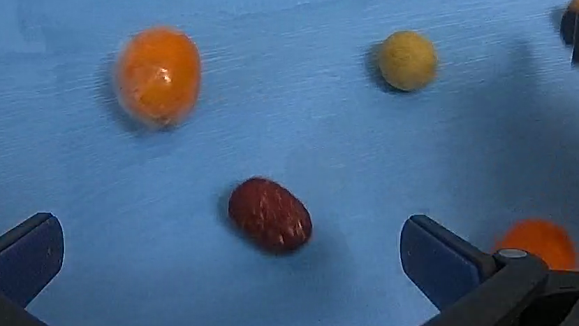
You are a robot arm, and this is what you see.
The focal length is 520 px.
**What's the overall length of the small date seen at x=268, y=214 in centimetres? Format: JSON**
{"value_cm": 3.3}

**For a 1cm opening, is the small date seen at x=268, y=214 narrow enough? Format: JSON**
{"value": false}

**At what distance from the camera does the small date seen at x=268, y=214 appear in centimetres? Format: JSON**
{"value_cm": 18.3}

